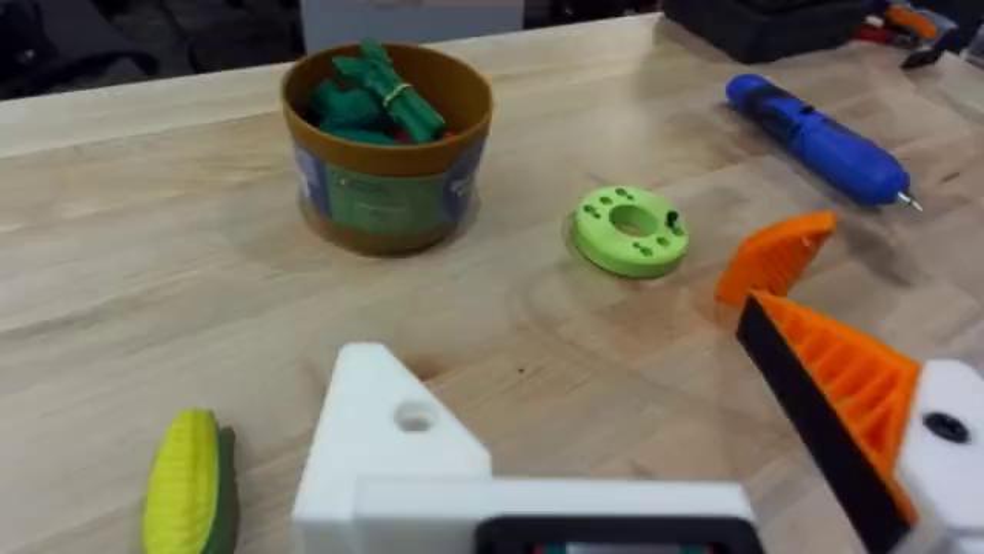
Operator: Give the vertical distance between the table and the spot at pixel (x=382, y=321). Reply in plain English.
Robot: Relative to the table, the height of the spot at pixel (x=382, y=321) is 0 millimeters.
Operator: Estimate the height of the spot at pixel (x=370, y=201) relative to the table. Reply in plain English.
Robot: Measured up from the table, the spot at pixel (x=370, y=201) is at 55 millimeters.
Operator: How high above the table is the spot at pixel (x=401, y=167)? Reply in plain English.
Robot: The spot at pixel (x=401, y=167) is 85 millimeters above the table.
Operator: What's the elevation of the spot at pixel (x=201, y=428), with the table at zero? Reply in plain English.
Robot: Measured up from the table, the spot at pixel (x=201, y=428) is at 26 millimeters.
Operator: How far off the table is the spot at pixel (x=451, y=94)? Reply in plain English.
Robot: Relative to the table, the height of the spot at pixel (x=451, y=94) is 80 millimeters.
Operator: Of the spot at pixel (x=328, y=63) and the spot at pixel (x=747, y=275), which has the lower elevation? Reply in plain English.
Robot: The one that's lower is the spot at pixel (x=747, y=275).
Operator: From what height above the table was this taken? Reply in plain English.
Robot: The lens's height over the table is 287 millimeters.
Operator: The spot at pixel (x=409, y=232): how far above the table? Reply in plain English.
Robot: The spot at pixel (x=409, y=232) is 25 millimeters above the table.
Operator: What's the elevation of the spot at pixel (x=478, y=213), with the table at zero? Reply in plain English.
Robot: Relative to the table, the height of the spot at pixel (x=478, y=213) is 0 millimeters.
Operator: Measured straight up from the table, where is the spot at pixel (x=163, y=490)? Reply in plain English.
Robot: Measured up from the table, the spot at pixel (x=163, y=490) is at 31 millimeters.
